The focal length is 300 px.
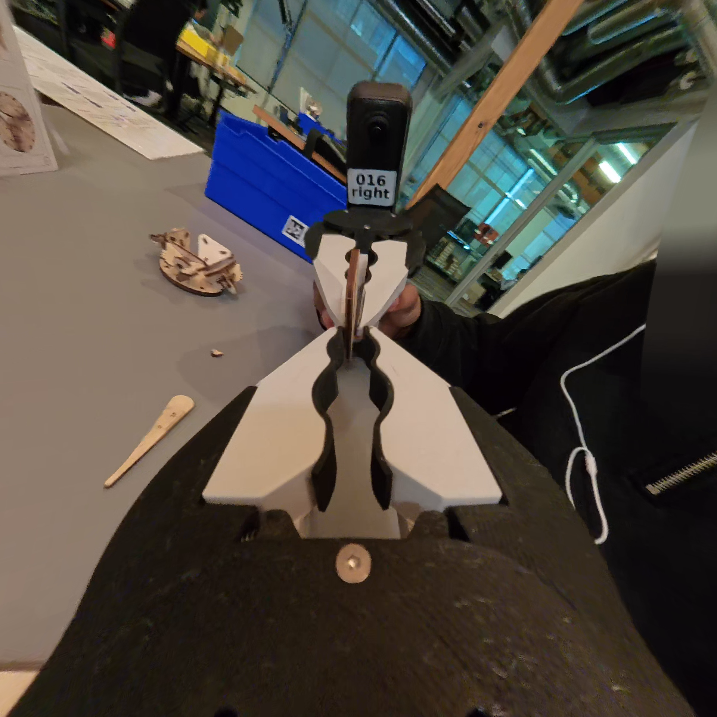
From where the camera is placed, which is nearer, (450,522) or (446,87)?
(450,522)

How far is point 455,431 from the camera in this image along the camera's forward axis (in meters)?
0.080

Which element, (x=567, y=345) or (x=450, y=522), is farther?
(x=567, y=345)

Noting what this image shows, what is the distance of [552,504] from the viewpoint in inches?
2.49

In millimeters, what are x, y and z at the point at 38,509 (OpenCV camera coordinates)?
(-119, 56, 112)

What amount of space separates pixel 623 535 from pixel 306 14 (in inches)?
270.22

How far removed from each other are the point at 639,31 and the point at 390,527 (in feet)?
12.918

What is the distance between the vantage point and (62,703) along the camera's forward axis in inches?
1.54

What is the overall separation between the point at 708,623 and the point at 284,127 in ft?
6.147

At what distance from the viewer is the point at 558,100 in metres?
3.135

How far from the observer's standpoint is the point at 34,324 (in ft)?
0.521

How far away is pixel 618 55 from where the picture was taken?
8.070 ft

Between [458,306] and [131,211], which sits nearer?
[131,211]

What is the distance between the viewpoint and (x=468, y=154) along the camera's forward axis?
246.1 centimetres

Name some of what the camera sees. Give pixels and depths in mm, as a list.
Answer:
- wooden stick (155, 434): 151 mm
- grey table (77, 349): 163 mm
- blue bin (267, 186): 408 mm
- small chip (216, 353): 216 mm
- partly built wooden disc assembly (198, 264): 236 mm
- black sleeve (485, 349): 410 mm

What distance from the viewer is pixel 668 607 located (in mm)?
191

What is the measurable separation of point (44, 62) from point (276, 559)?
72.1 centimetres

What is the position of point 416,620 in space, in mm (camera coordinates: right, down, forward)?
(8, 38, 44)
